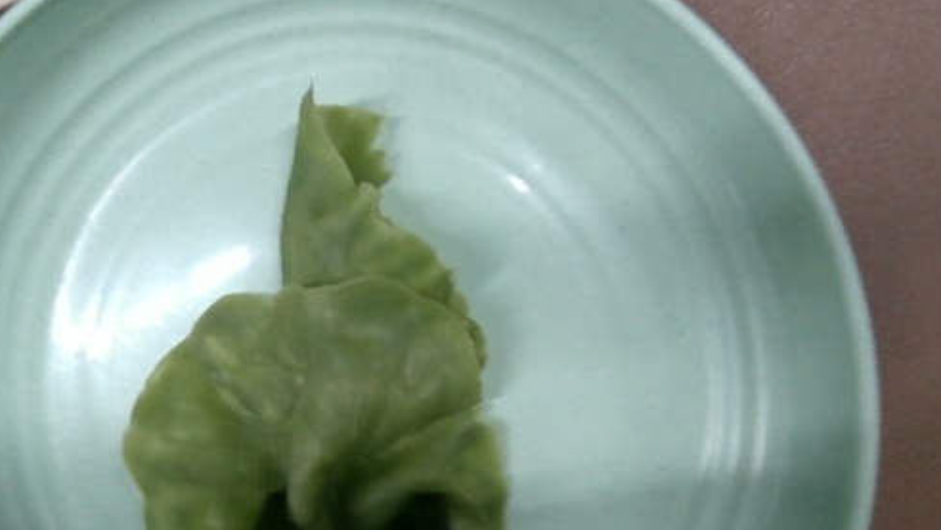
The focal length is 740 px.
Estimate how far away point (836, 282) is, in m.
0.130
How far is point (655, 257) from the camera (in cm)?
14.8
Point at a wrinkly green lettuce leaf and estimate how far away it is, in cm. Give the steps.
Position in the image: (329, 389)
Opposite edges: (186, 338), (504, 515)
Apparent size = √((504 − 186)² + (515 − 338)²) = 364 px
True size ≈ 7.1 cm
Depth = focal length × true size ÷ apparent size = 740 × 7.1 ÷ 364 = 14.4 cm
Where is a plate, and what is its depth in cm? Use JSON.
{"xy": [626, 207], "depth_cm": 14.9}
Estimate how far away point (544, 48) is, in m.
0.148
